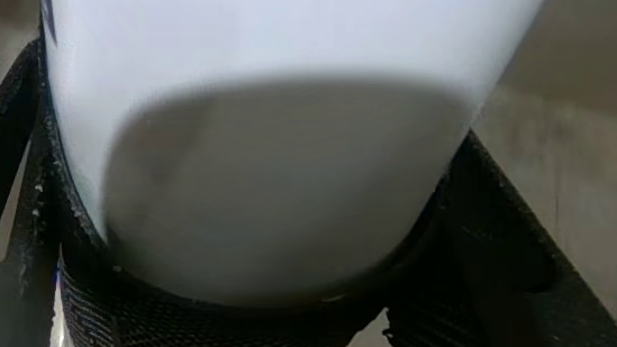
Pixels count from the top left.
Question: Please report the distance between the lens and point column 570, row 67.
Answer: It's roughly 30.2in from the lens.

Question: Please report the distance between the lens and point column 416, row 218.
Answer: It's roughly 3.4in from the lens.

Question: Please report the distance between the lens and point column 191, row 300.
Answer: It's roughly 3.3in from the lens.

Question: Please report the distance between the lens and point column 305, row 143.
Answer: It's roughly 2.5in from the lens.

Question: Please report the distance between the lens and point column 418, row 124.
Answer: It's roughly 2.6in from the lens.

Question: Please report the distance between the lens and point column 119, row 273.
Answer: It's roughly 3.3in from the lens.

